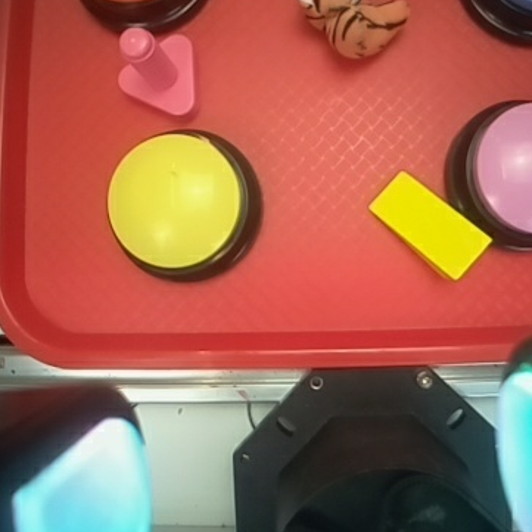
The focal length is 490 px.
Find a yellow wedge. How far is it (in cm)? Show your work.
Location: (429, 224)
Edges: (384, 188), (474, 263)
Size in pixels = √((474 - 384)² + (263 - 188)²) = 117 px
Physical size ≈ 6.5 cm
Depth = focal length · physical size / size in pixels = 490 · 6.5 / 117 = 27.2 cm
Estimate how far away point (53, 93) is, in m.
0.283
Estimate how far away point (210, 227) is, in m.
0.249
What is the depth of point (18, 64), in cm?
27.8
